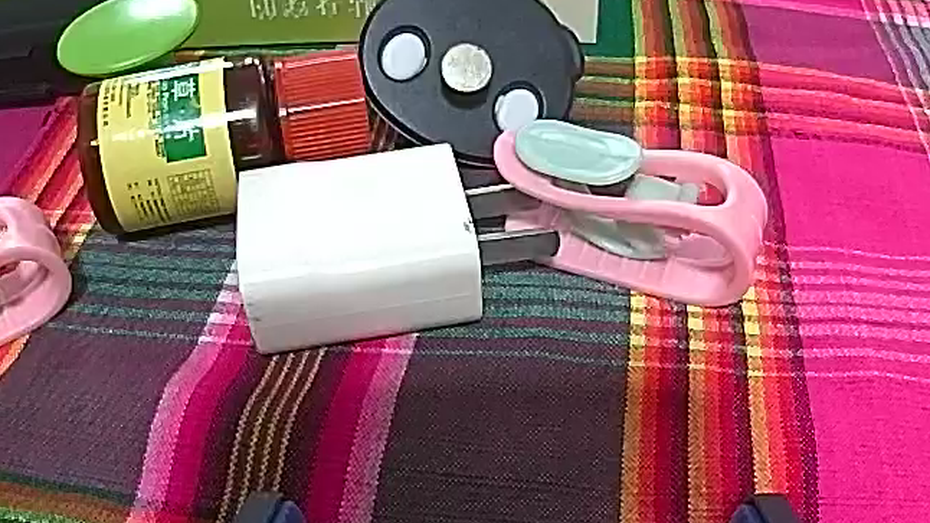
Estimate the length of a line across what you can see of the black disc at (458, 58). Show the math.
Real size ≈ 4.6 cm
Endpoints: (364, 26), (571, 97)
Apparent size = √((571 − 364)² + (97 − 26)²) = 219 px
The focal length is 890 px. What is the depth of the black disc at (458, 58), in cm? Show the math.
Depth = focal length × real size ÷ apparent size = 890 × 4.6 ÷ 219 = 18.7 cm
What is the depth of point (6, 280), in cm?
14.6
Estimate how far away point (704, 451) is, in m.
0.135
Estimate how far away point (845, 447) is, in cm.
13.5
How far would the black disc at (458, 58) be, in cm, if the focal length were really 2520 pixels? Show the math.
Depth = focal length × real size ÷ apparent size = 2520 × 4.6 ÷ 219 = 52.9 cm
